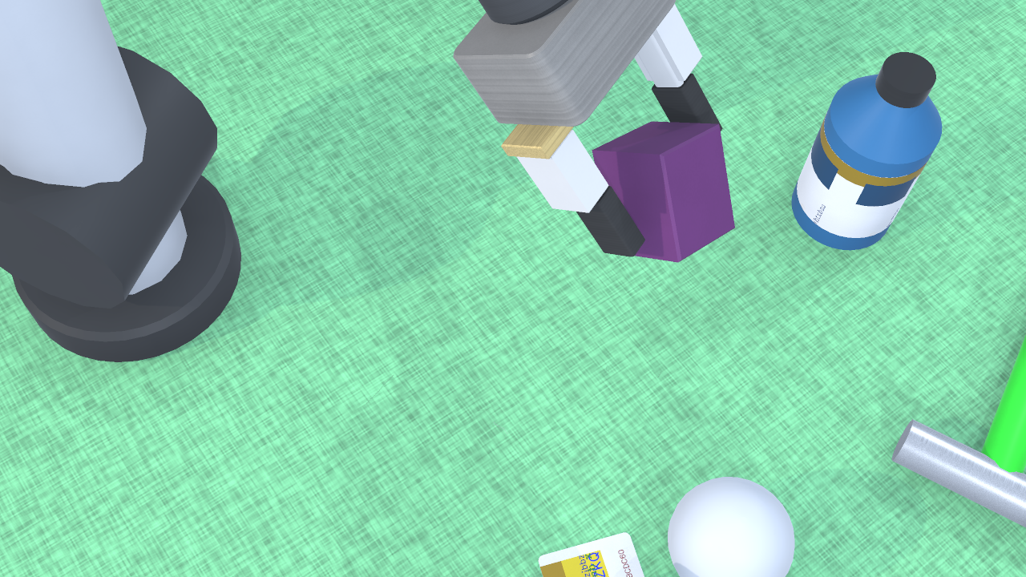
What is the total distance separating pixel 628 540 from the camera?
64.7 centimetres

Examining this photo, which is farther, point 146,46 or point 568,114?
point 146,46

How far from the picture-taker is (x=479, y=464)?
0.667 metres

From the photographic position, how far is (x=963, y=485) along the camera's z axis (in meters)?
0.650

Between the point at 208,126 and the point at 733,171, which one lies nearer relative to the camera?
the point at 208,126

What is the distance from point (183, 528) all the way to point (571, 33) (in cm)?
39.4

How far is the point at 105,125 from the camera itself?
56.0 cm

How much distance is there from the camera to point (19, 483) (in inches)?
25.69

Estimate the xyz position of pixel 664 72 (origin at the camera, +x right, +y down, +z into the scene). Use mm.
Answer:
(59, -84, 451)

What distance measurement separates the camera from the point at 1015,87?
2.693ft

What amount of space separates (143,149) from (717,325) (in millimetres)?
354

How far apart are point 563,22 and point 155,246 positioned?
1.098 feet

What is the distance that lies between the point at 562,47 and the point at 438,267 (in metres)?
0.360

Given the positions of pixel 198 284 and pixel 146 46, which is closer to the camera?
pixel 198 284

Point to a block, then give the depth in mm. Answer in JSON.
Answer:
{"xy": [671, 185], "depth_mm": 438}

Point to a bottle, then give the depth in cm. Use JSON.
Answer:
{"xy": [868, 154], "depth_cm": 66.6}

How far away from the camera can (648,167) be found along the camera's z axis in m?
0.440

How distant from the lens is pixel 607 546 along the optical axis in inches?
25.38

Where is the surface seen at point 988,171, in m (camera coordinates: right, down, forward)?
(0.323, -0.079, 0.783)
